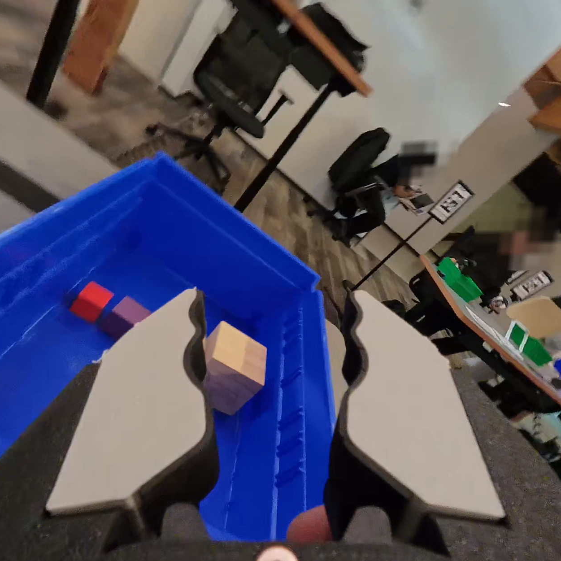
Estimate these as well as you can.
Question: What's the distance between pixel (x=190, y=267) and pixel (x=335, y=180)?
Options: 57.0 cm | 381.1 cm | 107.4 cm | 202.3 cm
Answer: 381.1 cm

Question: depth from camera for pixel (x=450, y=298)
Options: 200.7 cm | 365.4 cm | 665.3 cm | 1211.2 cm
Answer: 200.7 cm

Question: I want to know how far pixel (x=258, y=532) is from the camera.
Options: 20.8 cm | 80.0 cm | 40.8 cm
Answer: 20.8 cm

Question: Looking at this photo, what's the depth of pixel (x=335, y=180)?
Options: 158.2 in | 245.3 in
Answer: 158.2 in

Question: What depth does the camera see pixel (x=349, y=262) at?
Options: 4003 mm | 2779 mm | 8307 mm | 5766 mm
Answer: 4003 mm

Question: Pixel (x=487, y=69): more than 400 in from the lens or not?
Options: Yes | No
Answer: No

